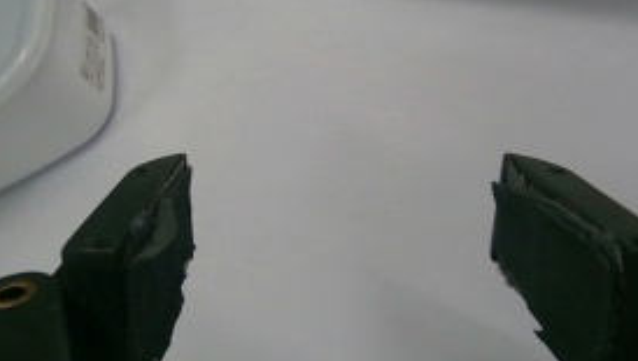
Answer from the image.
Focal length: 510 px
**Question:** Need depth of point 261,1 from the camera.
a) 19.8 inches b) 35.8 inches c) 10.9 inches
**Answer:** c

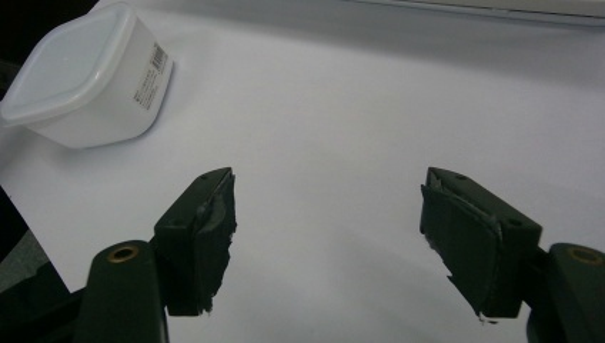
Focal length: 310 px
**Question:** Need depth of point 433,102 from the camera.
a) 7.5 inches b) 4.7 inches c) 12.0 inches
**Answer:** a

